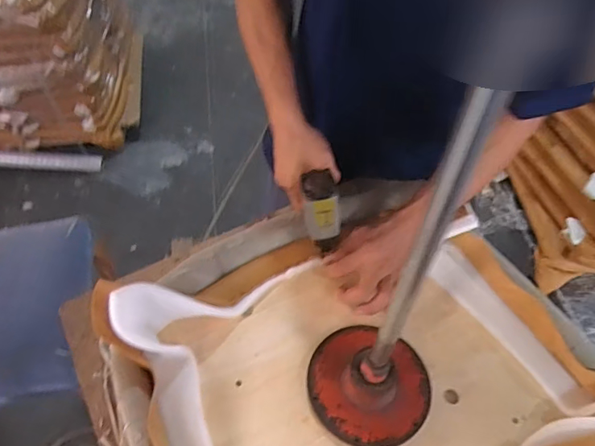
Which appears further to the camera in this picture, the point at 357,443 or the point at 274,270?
the point at 274,270

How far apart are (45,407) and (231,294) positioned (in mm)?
1395

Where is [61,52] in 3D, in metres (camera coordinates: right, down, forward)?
(-0.933, -0.672, 1.874)

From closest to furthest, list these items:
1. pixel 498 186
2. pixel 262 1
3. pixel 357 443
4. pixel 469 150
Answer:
pixel 469 150, pixel 357 443, pixel 262 1, pixel 498 186

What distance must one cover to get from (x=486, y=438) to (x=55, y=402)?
5.314ft

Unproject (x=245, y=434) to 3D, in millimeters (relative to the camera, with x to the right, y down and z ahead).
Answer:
(-61, 245, 556)

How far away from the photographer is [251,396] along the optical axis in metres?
0.579

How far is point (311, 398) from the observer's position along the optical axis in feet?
1.866

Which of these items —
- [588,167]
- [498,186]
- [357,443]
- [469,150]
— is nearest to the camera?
[469,150]

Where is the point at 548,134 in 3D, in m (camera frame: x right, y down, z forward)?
(0.562, -0.198, 1.096)

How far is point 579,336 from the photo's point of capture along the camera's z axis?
60.8 centimetres

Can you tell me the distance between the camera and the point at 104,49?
2.225m

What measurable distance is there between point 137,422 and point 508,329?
1.576 feet

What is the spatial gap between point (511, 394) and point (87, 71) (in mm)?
2000

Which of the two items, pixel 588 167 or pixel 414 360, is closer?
pixel 414 360

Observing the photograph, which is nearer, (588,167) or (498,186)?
(588,167)

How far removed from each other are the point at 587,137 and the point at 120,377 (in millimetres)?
984

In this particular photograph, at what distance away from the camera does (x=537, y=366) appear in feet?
2.027

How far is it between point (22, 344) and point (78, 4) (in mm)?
1444

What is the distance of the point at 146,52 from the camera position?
2.612 metres

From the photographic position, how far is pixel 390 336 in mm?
463

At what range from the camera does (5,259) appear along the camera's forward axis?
108.9 centimetres

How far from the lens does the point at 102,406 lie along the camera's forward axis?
0.609 m
